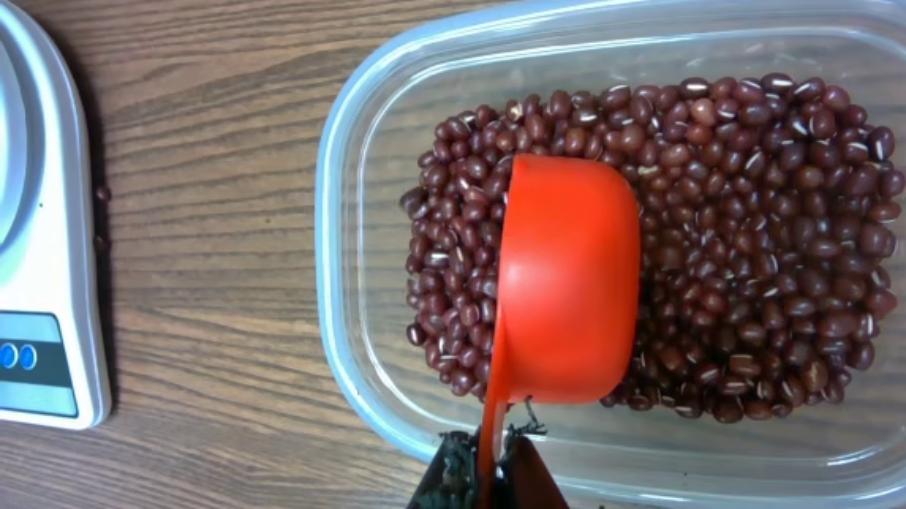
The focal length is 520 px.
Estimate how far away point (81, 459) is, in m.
0.28
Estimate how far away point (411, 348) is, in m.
0.21
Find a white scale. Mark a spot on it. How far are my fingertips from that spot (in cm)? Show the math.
Where the fingertips would meet: pixel (500, 461), depth ≈ 9.5 cm
White scale: pixel (54, 377), depth ≈ 25.5 cm
Ahead = object depth - fingertip depth = 25.5 - 9.5 = 16.0 cm
Right of the fingertips ≈ -22.4 cm
Down from the fingertips ≈ 1.7 cm
Total distance = √(ahead² + right² + down²) = √(16.0² + (-22.4)² + 1.7²) = 27.6 cm
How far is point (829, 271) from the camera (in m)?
0.13
